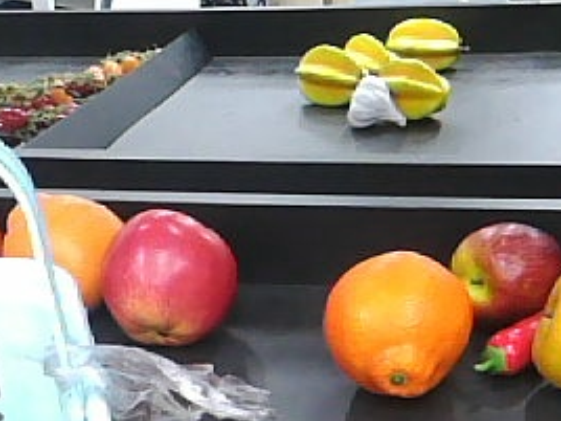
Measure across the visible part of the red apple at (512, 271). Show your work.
Physical size ≈ 6.9 cm
Endpoints: (490, 225), (532, 312)
Size in pixels = √((532 − 490)² + (312 − 225)²) = 97 px
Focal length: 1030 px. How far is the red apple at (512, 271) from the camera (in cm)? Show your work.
Distance = focal length × physical size ÷ size in pixels = 1030 × 6.9 ÷ 97 = 73.3 cm
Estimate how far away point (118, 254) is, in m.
0.729
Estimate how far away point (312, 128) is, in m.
1.234
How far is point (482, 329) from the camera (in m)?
0.747
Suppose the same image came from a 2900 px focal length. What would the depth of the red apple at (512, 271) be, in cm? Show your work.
Distance = focal length × physical size ÷ size in pixels = 2900 × 6.9 ÷ 97 = 206.3 cm
